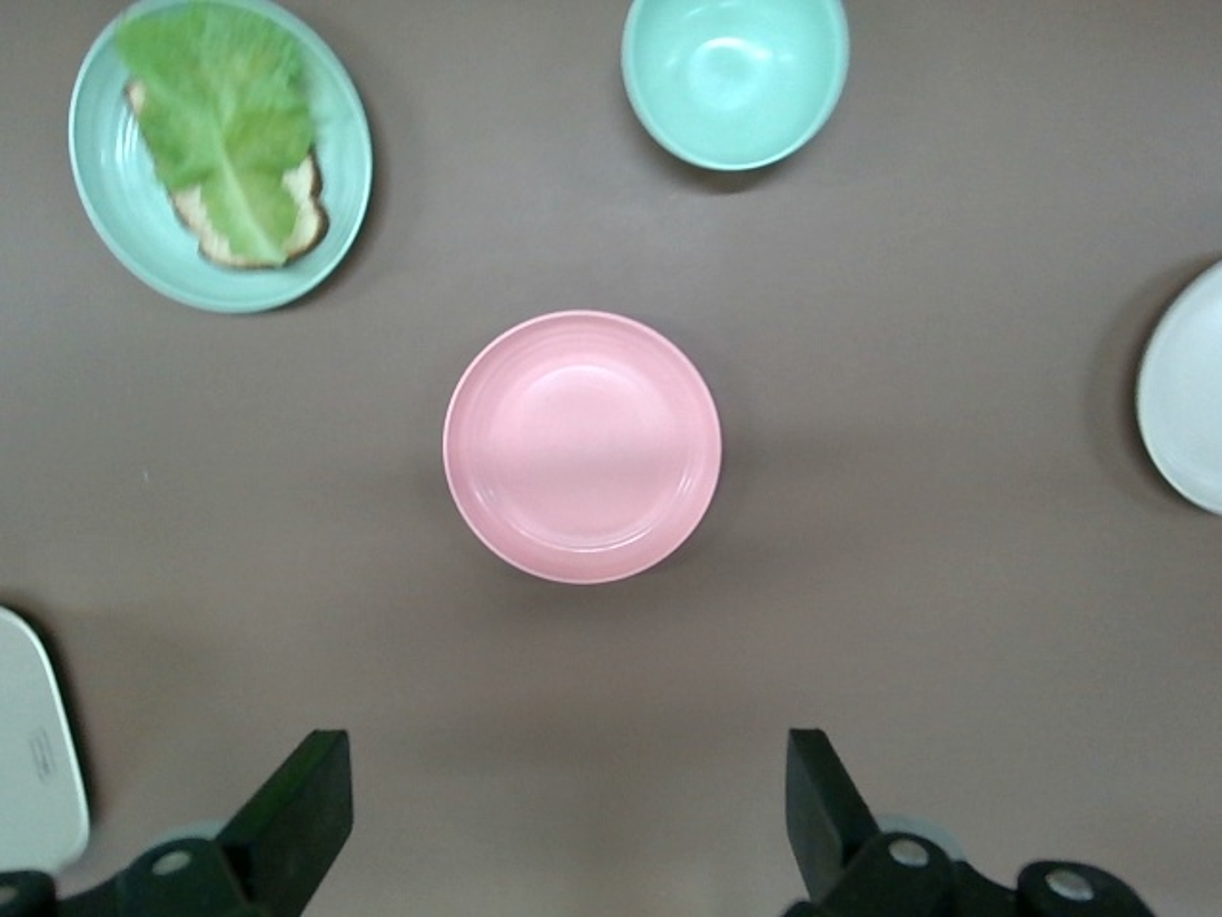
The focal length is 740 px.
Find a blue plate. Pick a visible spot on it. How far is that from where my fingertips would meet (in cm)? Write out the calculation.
Where the fingertips would meet: at (570, 746), depth ≈ 16.4 cm
Blue plate: at (732, 81), depth ≈ 49.4 cm
Forward = object depth − fingertip depth = 49.4 − 16.4 = 33.0 cm
Right of the fingertips ≈ 8.8 cm
Down from the fingertips ≈ -32.1 cm
Total distance = √(forward² + right² + down²) = √(33.0² + 8.8² + (-32.1)²) = 46.9 cm
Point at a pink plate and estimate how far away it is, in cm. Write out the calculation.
Location: (583, 430)
Edges: (443, 447), (720, 447)
Span in the image = 720 − 443 = 277 px
True span ≈ 19.8 cm
Distance from the camera = focal length × true span / span in the image = 740 × 19.8 / 277 = 52.9 cm
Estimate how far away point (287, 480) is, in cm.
56.0
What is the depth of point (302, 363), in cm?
54.2
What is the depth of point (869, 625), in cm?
57.7
